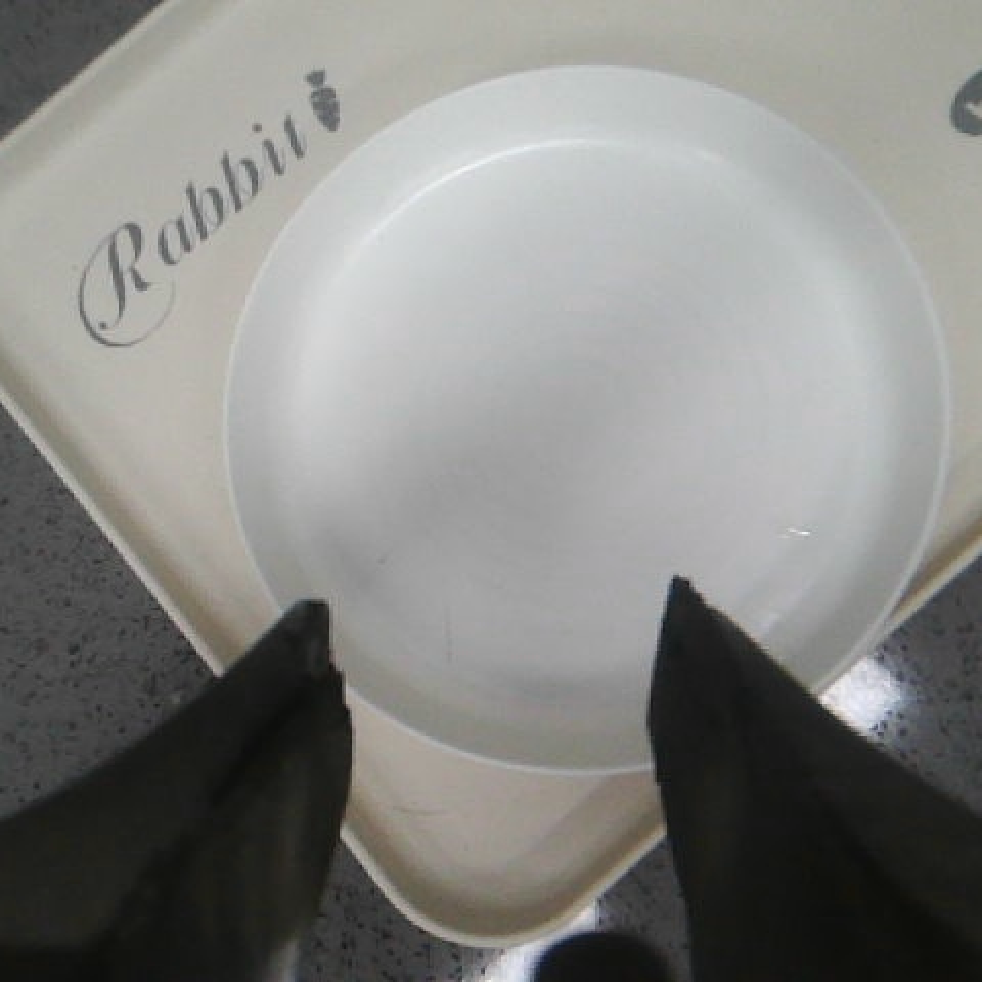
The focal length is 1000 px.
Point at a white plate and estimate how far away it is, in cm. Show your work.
Pixel: (592, 338)
Opposite edges: (257, 560), (914, 266)
Size in the image = sqrt((914 - 257)^2 + (560 - 266)^2) = 720 px
True size ≈ 18.5 cm
Distance = focal length * true size / size in the image = 1000 * 18.5 / 720 = 25.7 cm
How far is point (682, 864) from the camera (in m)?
0.11
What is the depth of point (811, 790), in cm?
7.9
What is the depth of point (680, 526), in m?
0.27
